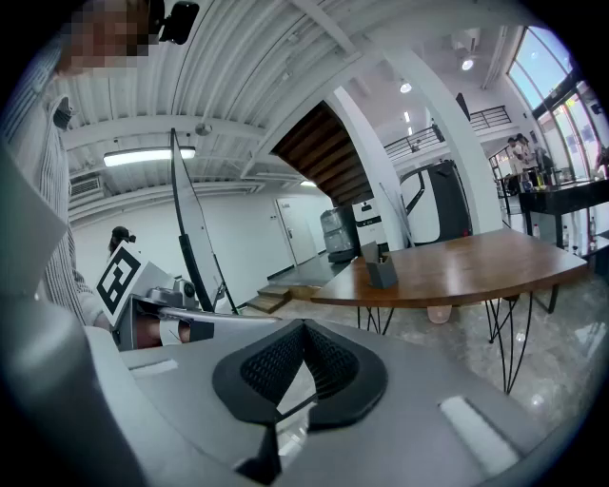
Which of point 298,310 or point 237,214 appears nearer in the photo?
point 298,310

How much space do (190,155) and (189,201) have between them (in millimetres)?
1209

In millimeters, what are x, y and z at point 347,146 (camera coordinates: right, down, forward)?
(740, -1719, 2128)

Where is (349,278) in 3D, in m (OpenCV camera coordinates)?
(0.222, 0.160, 0.682)

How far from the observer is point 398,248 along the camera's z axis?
1.35 m

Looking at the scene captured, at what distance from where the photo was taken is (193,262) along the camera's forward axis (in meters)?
0.59

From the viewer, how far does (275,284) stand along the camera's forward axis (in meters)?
2.98

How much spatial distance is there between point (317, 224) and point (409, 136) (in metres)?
5.70

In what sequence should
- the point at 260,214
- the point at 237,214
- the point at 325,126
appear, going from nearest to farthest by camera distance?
the point at 325,126
the point at 237,214
the point at 260,214

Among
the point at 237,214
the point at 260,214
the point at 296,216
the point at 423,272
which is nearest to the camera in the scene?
the point at 423,272

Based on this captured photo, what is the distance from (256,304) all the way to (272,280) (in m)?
0.81

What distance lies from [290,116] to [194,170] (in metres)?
1.95

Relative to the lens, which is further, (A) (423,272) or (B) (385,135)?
(B) (385,135)

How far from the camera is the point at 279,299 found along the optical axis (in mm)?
2391

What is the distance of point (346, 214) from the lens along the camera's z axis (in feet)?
8.52

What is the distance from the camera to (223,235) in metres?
2.75

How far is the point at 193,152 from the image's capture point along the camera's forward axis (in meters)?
1.36

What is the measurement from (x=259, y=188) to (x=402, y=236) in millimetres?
3092

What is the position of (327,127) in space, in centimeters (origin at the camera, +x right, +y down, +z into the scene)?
(35.9, -183.2, 185.1)

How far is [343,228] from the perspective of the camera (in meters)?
2.55

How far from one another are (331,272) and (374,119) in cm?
660.9

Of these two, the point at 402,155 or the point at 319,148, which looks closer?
the point at 319,148

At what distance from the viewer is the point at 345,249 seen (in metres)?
2.61
